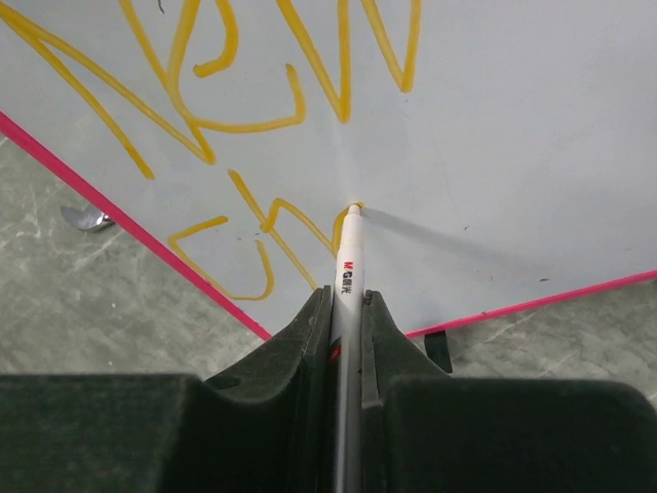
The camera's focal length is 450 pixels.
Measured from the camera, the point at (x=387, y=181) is 169 mm away.
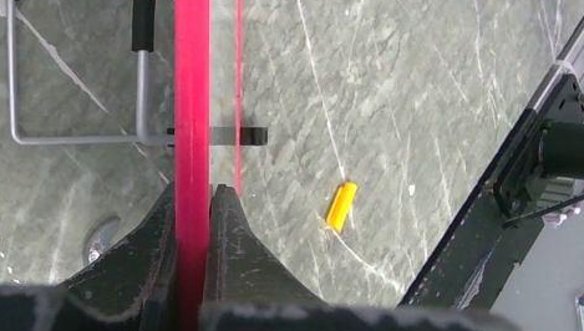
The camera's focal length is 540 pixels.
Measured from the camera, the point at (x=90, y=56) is 321 mm away.
